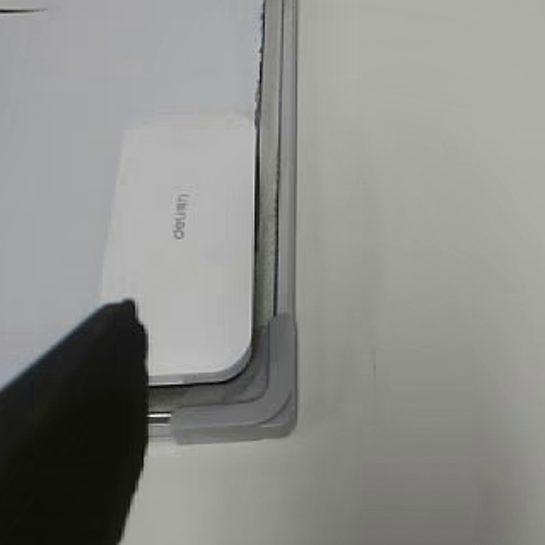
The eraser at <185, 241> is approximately 6.6 cm in width.
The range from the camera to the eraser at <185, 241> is 35.9 cm.
